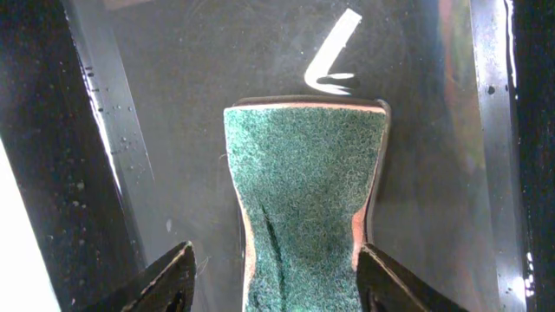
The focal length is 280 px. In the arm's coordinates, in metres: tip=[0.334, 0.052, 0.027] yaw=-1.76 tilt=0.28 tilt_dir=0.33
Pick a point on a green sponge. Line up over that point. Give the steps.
Green sponge: pixel (303, 191)
Spot straight below the gripper: (277, 247)
Gap right in the picture ~ 0.009 m
Gap up in the picture ~ 0.022 m
Picture right, in the arm's axes = (cos(yaw), sin(yaw)) = (cos(-1.76), sin(-1.76)) = (-0.188, -0.982)
Picture up, in the arm's axes = (-sin(yaw), cos(yaw)) = (0.982, -0.188)
Move = gap right * picture right + gap up * picture up = 0.009 * (-0.188, -0.982) + 0.022 * (0.982, -0.188) = (0.020, -0.013) m
Goal = tip + move = (0.334, 0.052) + (0.020, -0.013) = (0.354, 0.039) m
Length of the move = sqrt(0.020**2 + (-0.013)**2) = 0.024 m
Lined up before the move (within 0.02 m)? 0.024 >= 0.02, so no
